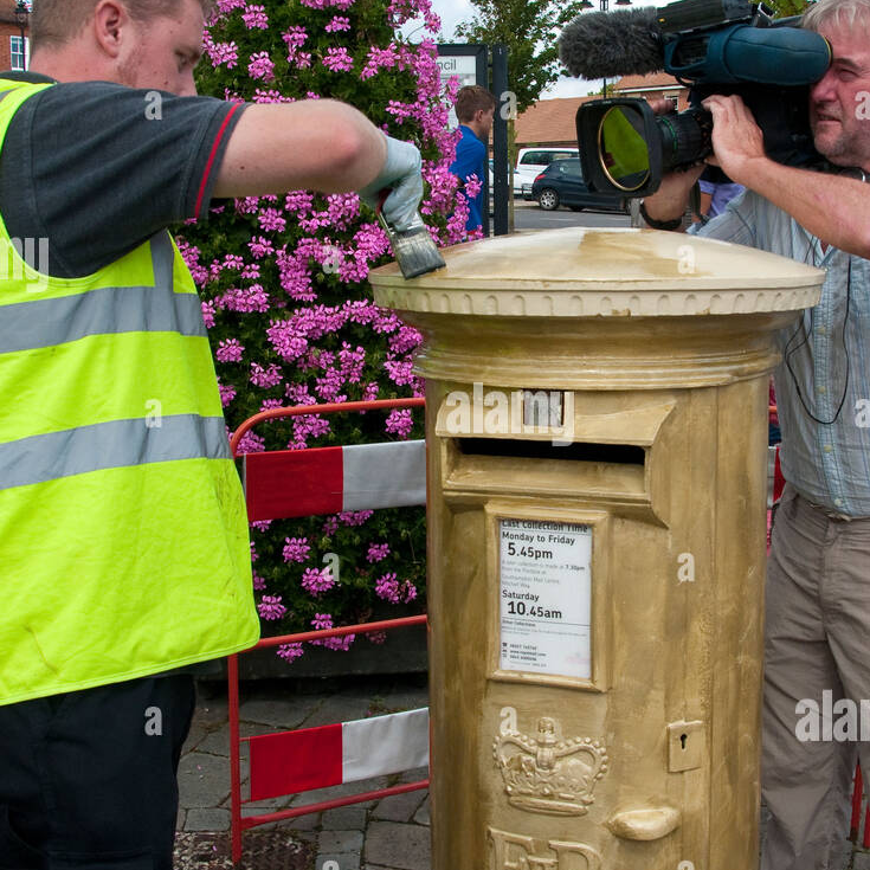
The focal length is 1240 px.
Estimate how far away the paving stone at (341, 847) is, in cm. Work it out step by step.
Endpoints: (318, 847), (363, 847)
True size ~ 13.7 cm
Size in pixels = 363 - 318 = 45 px
Distance from the camera = focal length * true size / size in pixels = 1240 * 13.7 / 45 = 377.5 cm
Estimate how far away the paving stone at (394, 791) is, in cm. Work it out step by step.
Endpoints: (369, 808), (427, 774)
True size ~ 21.6 cm
Size in pixels = sqrt((427 - 369)**2 + (808 - 774)**2) = 67 px
Distance from the camera = focal length * true size / size in pixels = 1240 * 21.6 / 67 = 399.8 cm
